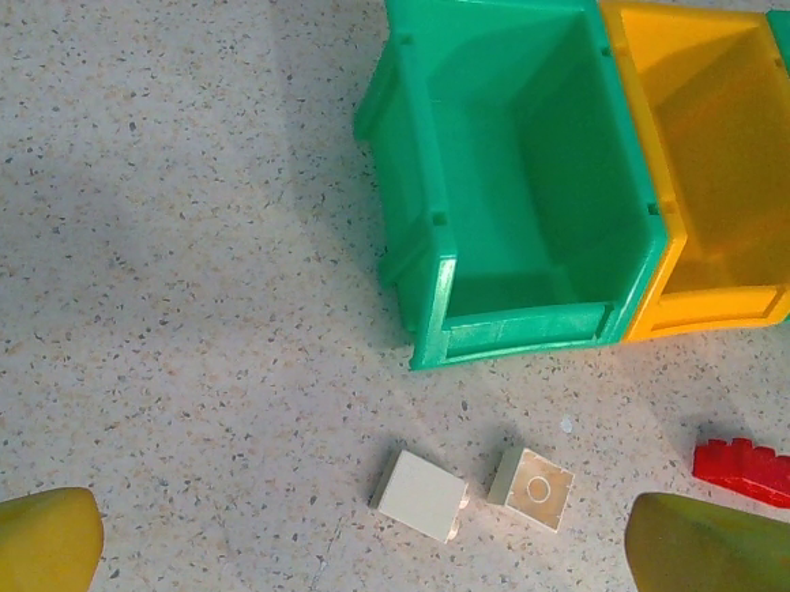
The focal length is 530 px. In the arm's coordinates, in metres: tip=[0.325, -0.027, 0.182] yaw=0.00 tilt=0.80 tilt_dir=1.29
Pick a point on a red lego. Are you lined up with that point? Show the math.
Red lego: pixel (743, 468)
Where the gripper would land if lowered vertically: (265, 497)
Offset right in the image ≈ 0.257 m
Offset up in the image ≈ 0.015 m
Image right, in the arm's axes = (cos(yaw), sin(yaw)) = (cos(0.00), sin(0.00)) = (1.000, 0.000)
Image up, in the arm's axes = (-sin(yaw), cos(yaw)) = (0.000, 1.000)
Move = offset right × image right + offset up × image up = 0.257 × (1.000, 0.000) + 0.015 × (0.000, 1.000) = (0.257, 0.015) m
Goal = tip + move = (0.325, -0.027) + (0.257, 0.015) = (0.582, -0.012) m
Length of the move = √(0.257² + 0.015²) = 0.257 m
Lined up (within 0.02 m)? 0.257 ≥ 0.02, so no
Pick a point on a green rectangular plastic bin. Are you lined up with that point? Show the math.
Green rectangular plastic bin: pixel (525, 227)
Where the gripper would land if lowered vertically: (265, 497)
Offset right in the image ≈ 0.148 m
Offset up in the image ≈ 0.157 m
Image right, in the arm's axes = (cos(yaw), sin(yaw)) = (cos(0.00), sin(0.00)) = (1.000, 0.000)
Image up, in the arm's axes = (-sin(yaw), cos(yaw)) = (0.000, 1.000)
Move = offset right × image right + offset up × image up = 0.148 × (1.000, 0.000) + 0.157 × (0.000, 1.000) = (0.148, 0.157) m
Goal = tip + move = (0.325, -0.027) + (0.148, 0.157) = (0.473, 0.130) m
Length of the move = √(0.148² + 0.157²) = 0.216 m
Lined up (within 0.02 m)? 0.216 ≥ 0.02, so no
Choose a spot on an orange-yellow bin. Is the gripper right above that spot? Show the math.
Orange-yellow bin: pixel (703, 74)
Where the gripper would land if lowered vertically: (265, 497)
Offset right in the image ≈ 0.259 m
Offset up in the image ≈ 0.259 m
Image right, in the arm's axes = (cos(yaw), sin(yaw)) = (cos(0.00), sin(0.00)) = (1.000, 0.000)
Image up, in the arm's axes = (-sin(yaw), cos(yaw)) = (0.000, 1.000)
Move = offset right × image right + offset up × image up = 0.259 × (1.000, 0.000) + 0.259 × (0.000, 1.000) = (0.259, 0.259) m
Goal = tip + move = (0.325, -0.027) + (0.259, 0.259) = (0.584, 0.232) m
Length of the move = √(0.259² + 0.259²) = 0.366 m
Lined up (within 0.02 m)? 0.366 ≥ 0.02, so no
